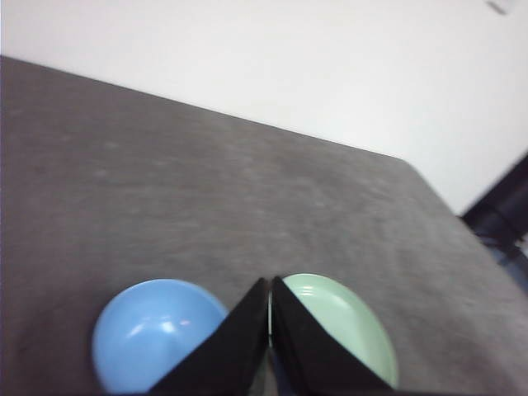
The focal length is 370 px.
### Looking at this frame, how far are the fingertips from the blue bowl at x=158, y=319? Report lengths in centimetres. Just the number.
33.7

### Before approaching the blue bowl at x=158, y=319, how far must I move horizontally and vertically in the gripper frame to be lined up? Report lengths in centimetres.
12.5 to the left and 20.2 down

